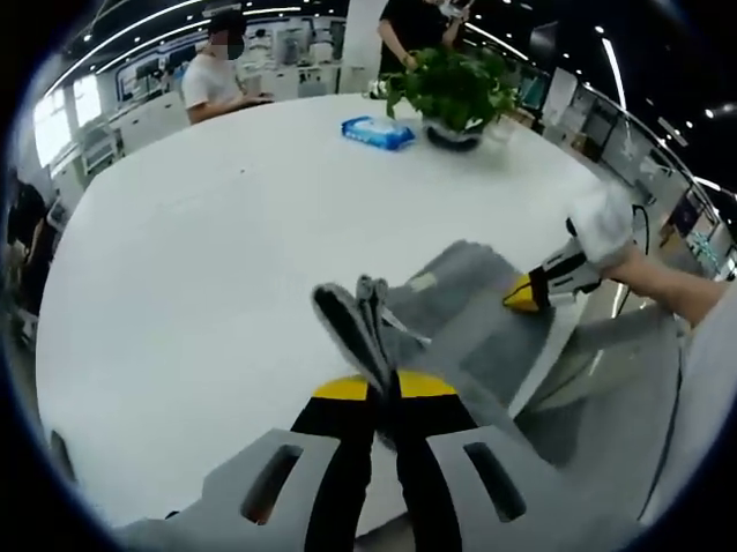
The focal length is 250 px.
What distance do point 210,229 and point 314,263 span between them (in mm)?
189

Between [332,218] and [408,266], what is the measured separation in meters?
0.14

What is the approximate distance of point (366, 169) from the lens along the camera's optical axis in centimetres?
46.0

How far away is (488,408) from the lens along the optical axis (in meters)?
0.19

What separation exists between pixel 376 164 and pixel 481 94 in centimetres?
32.0

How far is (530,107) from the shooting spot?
45.74 inches

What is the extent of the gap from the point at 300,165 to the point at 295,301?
316mm

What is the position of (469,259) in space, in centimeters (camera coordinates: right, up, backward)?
(13.7, 2.2, -31.3)

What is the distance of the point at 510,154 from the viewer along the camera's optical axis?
682 mm

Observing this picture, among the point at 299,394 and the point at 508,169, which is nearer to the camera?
the point at 299,394

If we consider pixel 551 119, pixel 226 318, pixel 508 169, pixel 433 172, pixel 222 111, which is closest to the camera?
pixel 226 318

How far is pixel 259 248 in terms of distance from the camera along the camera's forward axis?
0.31 m

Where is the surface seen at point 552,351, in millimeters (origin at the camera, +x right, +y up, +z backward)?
(246, -105, -250)

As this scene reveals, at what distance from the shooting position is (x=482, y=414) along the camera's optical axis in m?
0.18

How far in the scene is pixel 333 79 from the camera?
8.894ft

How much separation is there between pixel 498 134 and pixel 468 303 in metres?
0.57

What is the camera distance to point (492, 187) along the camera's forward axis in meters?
0.48

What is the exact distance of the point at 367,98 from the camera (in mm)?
889

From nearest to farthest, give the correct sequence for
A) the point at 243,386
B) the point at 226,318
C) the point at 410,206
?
the point at 243,386 → the point at 226,318 → the point at 410,206

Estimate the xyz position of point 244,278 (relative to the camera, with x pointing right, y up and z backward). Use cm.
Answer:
(-15.3, -0.4, -27.6)

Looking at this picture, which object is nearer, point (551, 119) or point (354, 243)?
point (354, 243)

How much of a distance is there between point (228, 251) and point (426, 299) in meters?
0.27

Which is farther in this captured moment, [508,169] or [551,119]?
[551,119]
